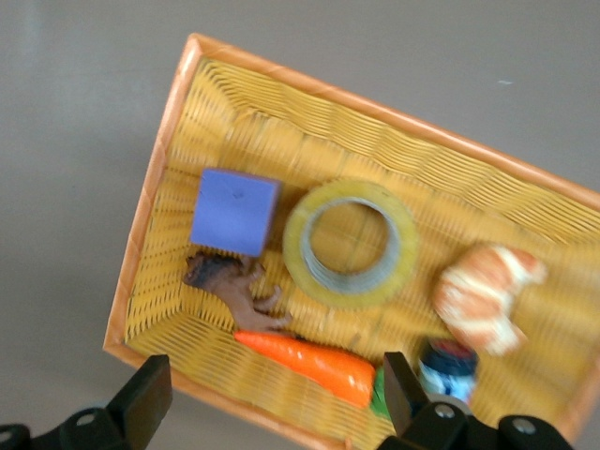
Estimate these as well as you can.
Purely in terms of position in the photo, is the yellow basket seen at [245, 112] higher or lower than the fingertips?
higher
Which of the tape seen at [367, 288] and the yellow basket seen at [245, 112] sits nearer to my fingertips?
the tape
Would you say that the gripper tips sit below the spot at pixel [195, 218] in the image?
yes
